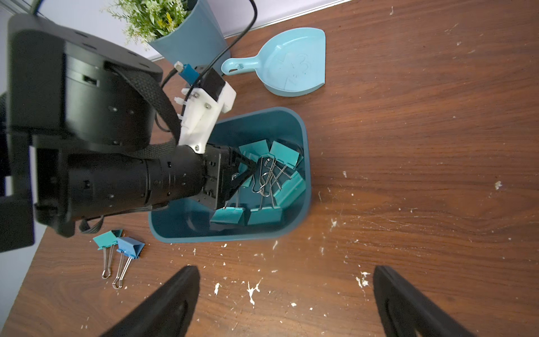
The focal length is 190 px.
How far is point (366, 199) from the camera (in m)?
0.256
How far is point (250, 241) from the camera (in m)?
0.289
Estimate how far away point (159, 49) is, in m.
0.342
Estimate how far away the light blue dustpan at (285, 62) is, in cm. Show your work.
Physical span ≈ 20.1 cm
Opposite edges: (224, 62), (325, 62)
Span in pixels = 325 − 224 = 101 px
Distance = focal length × physical span / span in pixels = 190 × 20.1 / 101 = 37.8 cm
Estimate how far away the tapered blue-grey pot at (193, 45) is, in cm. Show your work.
Physical span ≈ 11.9 cm
Opposite edges: (169, 61), (216, 20)
Span in pixels = √((216 − 169)² + (61 − 20)²) = 62 px
Distance = focal length × physical span / span in pixels = 190 × 11.9 / 62 = 36.5 cm
